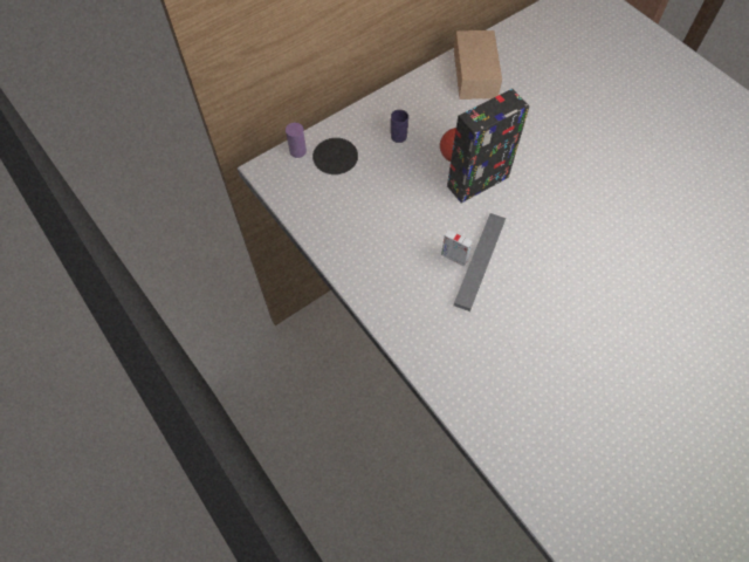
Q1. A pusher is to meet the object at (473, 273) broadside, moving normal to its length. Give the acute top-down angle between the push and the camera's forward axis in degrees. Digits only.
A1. 67

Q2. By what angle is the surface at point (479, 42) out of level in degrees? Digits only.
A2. 0

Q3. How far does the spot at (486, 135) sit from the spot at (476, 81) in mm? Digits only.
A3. 276

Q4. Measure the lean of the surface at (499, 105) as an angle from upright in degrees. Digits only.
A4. 90

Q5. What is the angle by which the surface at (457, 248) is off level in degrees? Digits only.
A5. 89

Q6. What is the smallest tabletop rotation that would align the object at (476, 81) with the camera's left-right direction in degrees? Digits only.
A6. 89

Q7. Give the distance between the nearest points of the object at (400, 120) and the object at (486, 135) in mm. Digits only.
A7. 134

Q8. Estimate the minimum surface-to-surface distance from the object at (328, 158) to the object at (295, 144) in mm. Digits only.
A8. 14

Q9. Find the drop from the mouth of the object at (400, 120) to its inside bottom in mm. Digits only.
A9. 55

